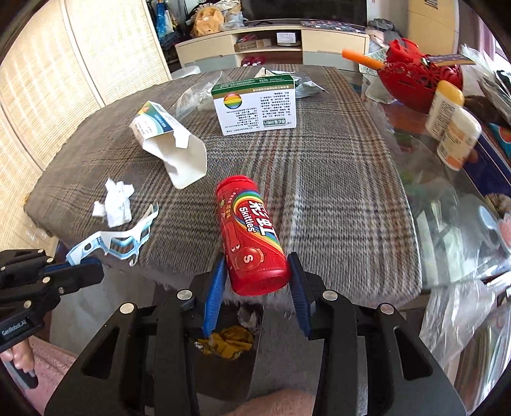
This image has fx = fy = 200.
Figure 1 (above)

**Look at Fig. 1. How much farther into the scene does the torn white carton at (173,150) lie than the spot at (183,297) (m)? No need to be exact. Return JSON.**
{"answer_m": 0.11}

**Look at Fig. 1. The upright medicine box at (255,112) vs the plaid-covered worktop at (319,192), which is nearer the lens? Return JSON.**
{"answer": "plaid-covered worktop"}

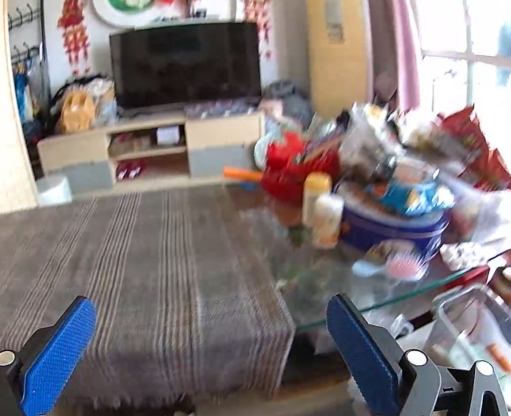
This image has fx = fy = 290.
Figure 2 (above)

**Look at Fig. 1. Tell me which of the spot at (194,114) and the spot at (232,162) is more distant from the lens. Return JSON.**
{"answer": "spot at (194,114)"}

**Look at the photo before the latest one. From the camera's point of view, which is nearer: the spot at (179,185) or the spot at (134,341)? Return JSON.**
{"answer": "spot at (134,341)"}

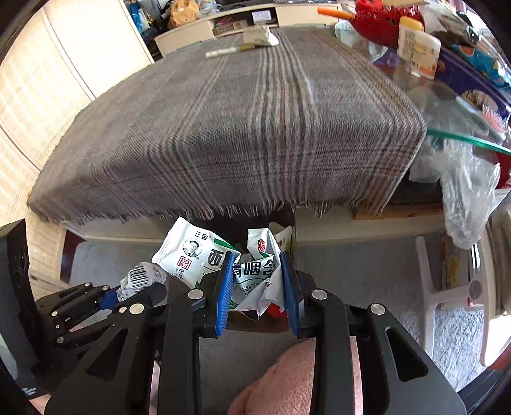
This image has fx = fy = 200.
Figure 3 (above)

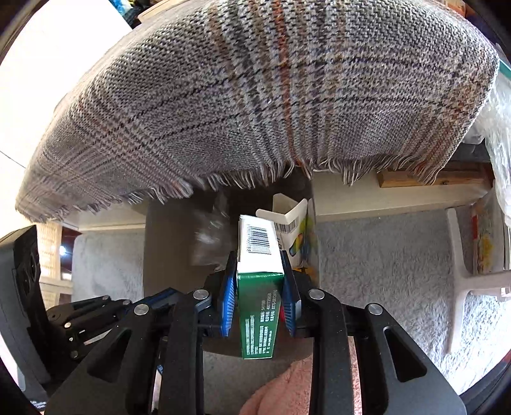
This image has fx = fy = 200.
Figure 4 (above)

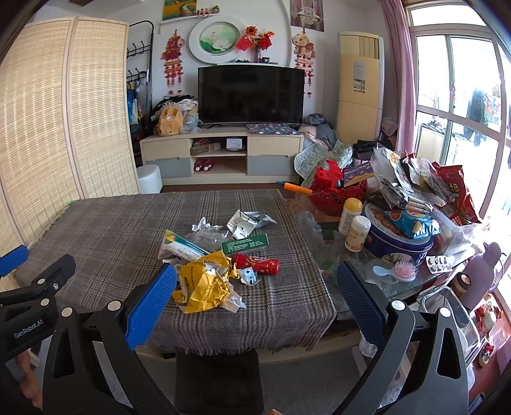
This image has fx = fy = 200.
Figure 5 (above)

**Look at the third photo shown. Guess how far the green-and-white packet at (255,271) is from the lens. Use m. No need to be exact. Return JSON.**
{"answer_m": 0.11}

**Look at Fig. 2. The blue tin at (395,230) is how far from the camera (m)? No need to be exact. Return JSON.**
{"answer_m": 0.44}

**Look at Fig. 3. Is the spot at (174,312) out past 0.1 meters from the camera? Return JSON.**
{"answer": false}

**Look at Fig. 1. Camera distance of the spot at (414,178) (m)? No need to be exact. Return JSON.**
{"answer_m": 0.26}

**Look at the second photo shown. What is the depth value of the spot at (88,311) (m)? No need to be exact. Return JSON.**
{"answer_m": 0.10}

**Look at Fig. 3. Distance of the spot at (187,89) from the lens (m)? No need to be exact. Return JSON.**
{"answer_m": 0.23}

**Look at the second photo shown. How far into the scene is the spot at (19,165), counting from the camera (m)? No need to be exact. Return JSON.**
{"answer_m": 1.02}

